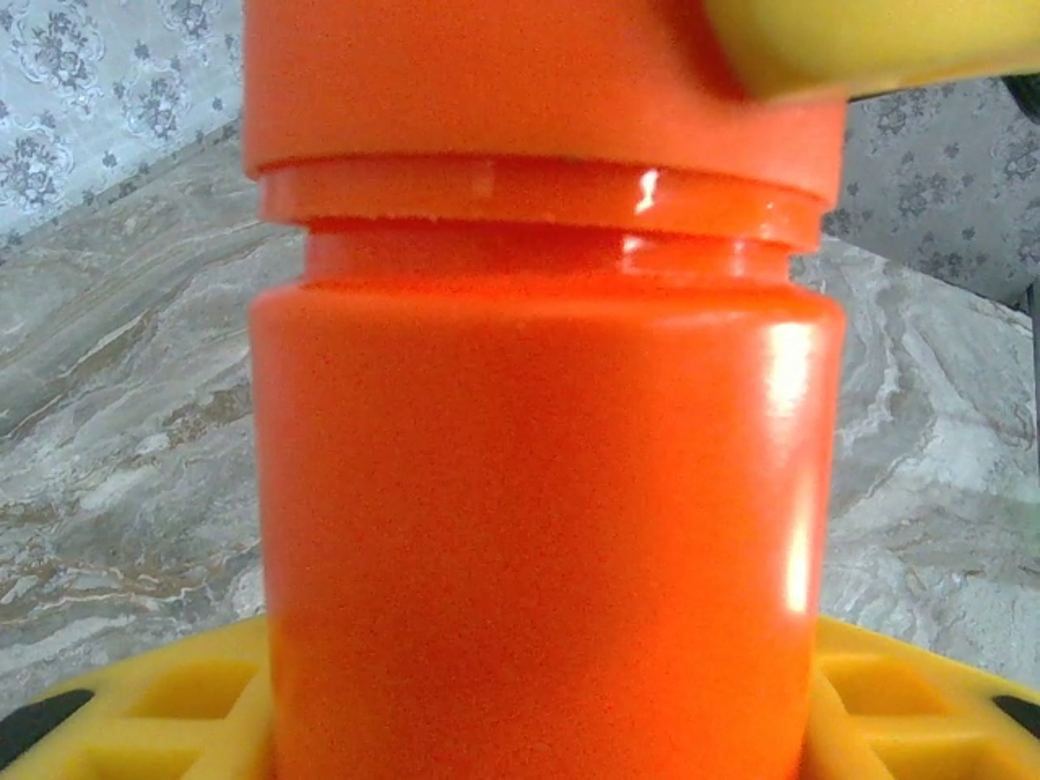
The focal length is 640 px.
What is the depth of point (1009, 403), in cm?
49.4
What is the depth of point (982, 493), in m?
0.43
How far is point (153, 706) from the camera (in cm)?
6.4
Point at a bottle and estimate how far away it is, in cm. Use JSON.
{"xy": [537, 535], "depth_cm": 4.7}
